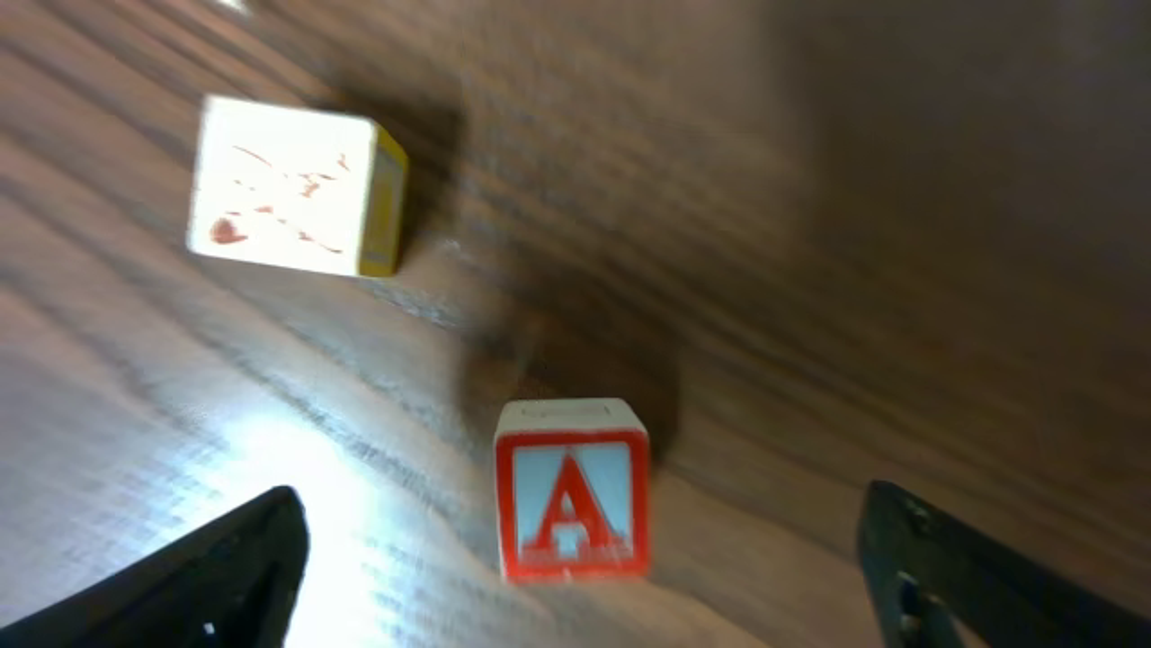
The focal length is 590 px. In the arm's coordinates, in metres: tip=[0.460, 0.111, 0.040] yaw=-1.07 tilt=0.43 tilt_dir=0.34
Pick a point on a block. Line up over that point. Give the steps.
Block: pixel (569, 441)
Where the gripper would land: (562, 503)
Gap right in the image ≈ 0.002 m
Gap up in the image ≈ 0.012 m
Image right, in the arm's axes = (cos(yaw), sin(yaw)) = (cos(-1.07), sin(-1.07)) = (0.480, -0.877)
Image up, in the arm's axes = (-sin(yaw), cos(yaw)) = (0.877, 0.480)
Move = gap right × image right + gap up × image up = 0.002 × (0.480, -0.877) + 0.012 × (0.877, 0.480) = (0.011, 0.004) m
Target = tip + move = (0.460, 0.111) + (0.011, 0.004) = (0.471, 0.115) m
Distance to move = √(0.011² + 0.004²) = 0.012 m
Already lined up (within 0.02 m)? 0.012 < 0.02, so yes
